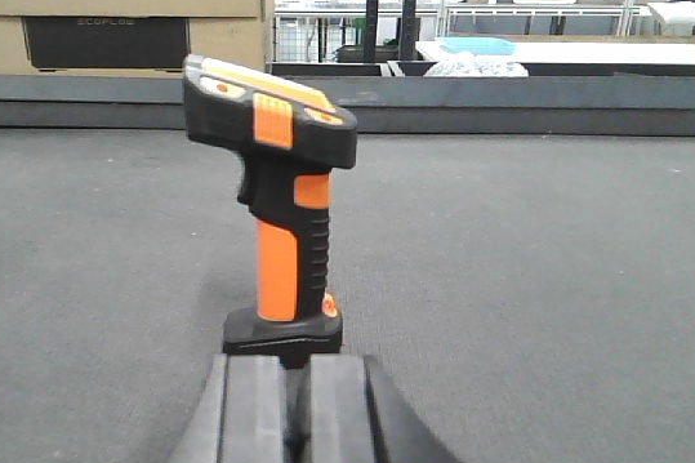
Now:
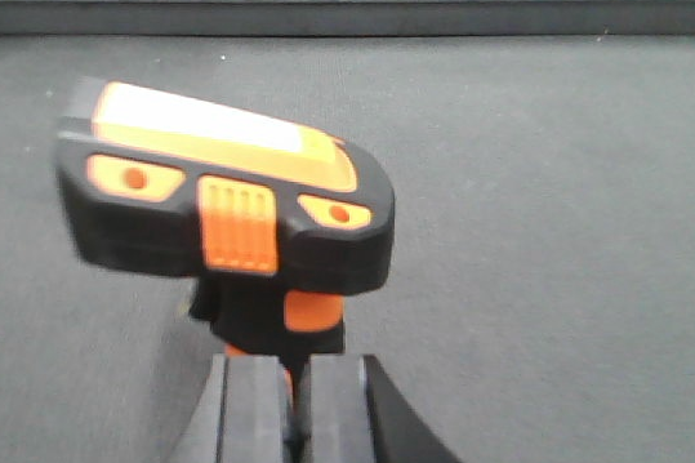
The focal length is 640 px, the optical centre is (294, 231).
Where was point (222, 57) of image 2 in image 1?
hidden
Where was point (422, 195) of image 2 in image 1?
[395, 218]
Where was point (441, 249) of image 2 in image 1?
[406, 245]
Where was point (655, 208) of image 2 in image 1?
[570, 229]
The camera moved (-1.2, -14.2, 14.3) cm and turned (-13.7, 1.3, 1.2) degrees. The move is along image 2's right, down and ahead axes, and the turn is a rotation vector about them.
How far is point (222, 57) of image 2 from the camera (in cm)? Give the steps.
In image 1: hidden, so can't triangulate
Depth: about 67.9 cm
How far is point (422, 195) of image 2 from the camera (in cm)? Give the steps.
In image 1: (395, 218)
Lens distortion: small
With the camera's turn undone = (395, 218) rotated by (13.7, -1.3, -1.2) degrees = (381, 59)
Shift in y = 59 - 195 = -136 px
Pixels from centre = 59 - 231 = -172 px
Depth = (focal length * move down - pixels from centre * move ahead) / shift = (640 * (-14.2) - (-172) * 14.3) / (-136) = (-9088 - (-2459.6)) / (-136) = -6628.4 / (-136) = 48.7 cm
